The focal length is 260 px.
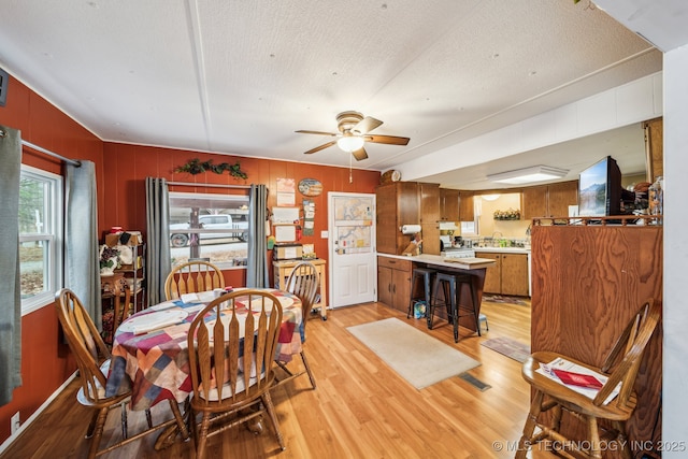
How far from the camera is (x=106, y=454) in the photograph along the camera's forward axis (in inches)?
63.8

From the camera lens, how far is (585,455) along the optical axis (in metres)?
1.22

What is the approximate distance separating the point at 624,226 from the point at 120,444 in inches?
118

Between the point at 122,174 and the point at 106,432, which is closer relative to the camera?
the point at 106,432

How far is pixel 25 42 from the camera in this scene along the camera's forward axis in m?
1.49

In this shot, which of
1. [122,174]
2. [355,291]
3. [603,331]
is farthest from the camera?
[355,291]

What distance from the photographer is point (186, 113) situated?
247cm

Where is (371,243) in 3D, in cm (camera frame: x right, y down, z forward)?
(50, 26, 479)

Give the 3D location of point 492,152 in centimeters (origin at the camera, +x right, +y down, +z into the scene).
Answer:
(166, -86, 290)

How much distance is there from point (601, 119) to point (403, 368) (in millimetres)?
2691

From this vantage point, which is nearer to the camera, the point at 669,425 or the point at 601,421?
the point at 669,425

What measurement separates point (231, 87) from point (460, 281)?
3239 millimetres

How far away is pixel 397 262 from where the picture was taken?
4.31 metres

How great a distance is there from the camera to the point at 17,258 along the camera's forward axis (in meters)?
1.61

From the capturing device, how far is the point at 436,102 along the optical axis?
7.44 feet

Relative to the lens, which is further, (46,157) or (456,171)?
(456,171)

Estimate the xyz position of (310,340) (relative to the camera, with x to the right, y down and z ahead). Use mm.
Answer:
(-415, 1356, 3188)

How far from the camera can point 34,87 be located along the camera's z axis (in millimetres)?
1940

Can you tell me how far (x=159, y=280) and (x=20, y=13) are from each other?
270cm

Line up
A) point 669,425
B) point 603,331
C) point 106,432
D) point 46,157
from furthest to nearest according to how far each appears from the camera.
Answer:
1. point 46,157
2. point 106,432
3. point 603,331
4. point 669,425

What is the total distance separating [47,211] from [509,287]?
6282 mm

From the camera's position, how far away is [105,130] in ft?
9.46

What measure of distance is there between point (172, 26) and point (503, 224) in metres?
6.02
